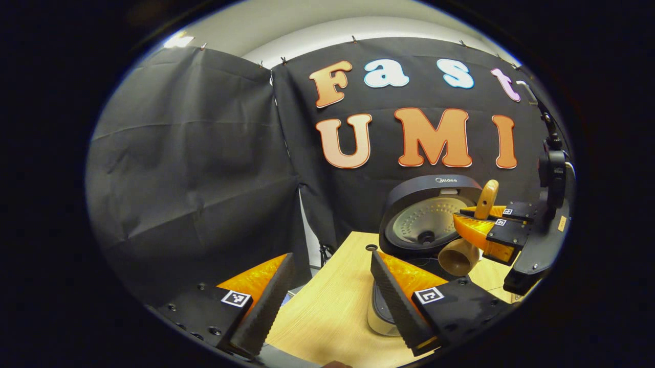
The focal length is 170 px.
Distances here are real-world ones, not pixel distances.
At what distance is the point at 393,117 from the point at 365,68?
0.378 metres

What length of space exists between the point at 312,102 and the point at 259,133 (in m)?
0.385

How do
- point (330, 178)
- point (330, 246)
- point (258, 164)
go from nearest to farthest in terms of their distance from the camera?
point (258, 164) → point (330, 178) → point (330, 246)

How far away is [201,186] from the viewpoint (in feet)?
1.632

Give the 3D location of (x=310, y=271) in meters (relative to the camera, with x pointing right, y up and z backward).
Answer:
(-0.152, -0.886, -1.324)

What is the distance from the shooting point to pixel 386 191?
0.800m

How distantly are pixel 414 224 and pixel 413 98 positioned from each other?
2.186 feet

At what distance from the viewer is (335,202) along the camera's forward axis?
1.056m

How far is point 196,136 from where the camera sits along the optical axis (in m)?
0.464

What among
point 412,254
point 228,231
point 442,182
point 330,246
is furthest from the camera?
point 330,246

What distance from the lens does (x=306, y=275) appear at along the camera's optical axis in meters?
1.199

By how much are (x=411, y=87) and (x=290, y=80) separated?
0.800 meters

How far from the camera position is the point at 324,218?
1.131 meters

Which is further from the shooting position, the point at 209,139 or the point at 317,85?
the point at 317,85

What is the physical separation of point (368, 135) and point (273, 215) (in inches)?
27.77

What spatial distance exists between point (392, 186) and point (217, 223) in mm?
828

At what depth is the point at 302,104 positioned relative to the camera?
36.21 inches

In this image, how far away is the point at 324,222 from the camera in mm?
1140

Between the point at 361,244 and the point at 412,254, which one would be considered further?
the point at 361,244

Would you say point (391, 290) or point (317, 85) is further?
point (317, 85)

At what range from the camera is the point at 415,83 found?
550mm

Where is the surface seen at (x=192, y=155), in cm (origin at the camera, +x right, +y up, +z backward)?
(-51.5, 14.0, -45.7)

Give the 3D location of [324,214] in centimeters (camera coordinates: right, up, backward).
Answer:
(-2.2, -21.4, -112.4)
